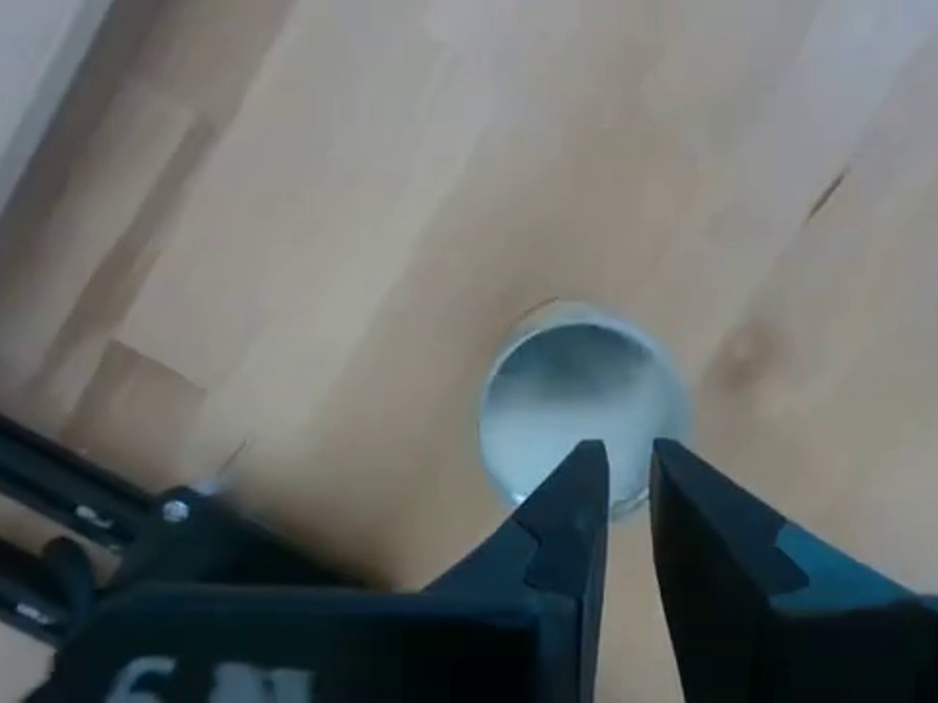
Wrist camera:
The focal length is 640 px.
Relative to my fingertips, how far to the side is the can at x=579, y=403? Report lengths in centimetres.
0.6 cm left.
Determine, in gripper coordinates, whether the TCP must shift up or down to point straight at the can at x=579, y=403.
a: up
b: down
b
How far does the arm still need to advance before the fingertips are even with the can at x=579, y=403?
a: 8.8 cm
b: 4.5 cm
a
